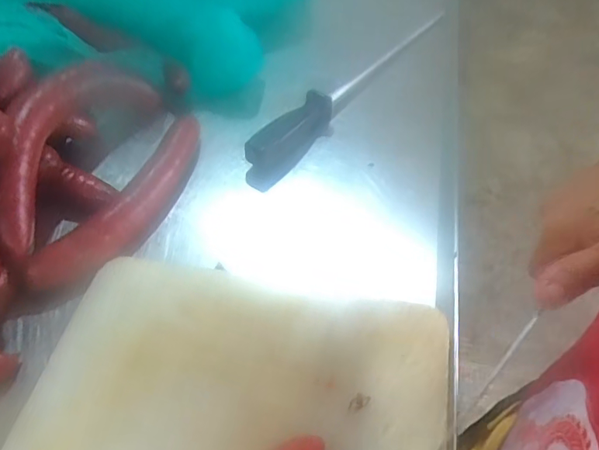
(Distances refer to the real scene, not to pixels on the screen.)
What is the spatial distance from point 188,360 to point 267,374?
0.060 meters

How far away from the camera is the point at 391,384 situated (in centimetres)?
36.8

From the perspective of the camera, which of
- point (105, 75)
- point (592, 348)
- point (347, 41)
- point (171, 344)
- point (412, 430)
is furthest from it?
point (347, 41)

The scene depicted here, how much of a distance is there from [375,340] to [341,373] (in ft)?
0.128

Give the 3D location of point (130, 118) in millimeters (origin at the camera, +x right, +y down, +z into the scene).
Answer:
(-193, -122, 573)

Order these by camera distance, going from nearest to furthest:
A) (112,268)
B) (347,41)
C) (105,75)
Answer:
(112,268)
(105,75)
(347,41)

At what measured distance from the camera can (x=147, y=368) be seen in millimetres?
373

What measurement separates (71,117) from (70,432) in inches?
13.33

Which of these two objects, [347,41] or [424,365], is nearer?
[424,365]

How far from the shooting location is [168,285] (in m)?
0.417

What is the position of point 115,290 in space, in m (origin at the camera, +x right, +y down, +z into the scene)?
(-0.153, 0.054, 0.415)

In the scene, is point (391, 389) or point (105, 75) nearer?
point (391, 389)

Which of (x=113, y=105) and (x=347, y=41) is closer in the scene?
(x=113, y=105)

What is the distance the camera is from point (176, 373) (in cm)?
37.2

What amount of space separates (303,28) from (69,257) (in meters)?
0.494

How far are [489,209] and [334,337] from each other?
141.9cm

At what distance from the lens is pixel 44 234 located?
0.485 metres

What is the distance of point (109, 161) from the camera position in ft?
1.840

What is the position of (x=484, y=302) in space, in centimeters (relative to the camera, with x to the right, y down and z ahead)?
(52.8, 22.3, 142.7)

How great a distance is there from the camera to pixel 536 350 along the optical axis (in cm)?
135.3

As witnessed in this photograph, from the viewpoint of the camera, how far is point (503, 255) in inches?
62.59

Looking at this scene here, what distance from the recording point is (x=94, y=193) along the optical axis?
0.487m

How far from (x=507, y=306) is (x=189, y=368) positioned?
124.6cm
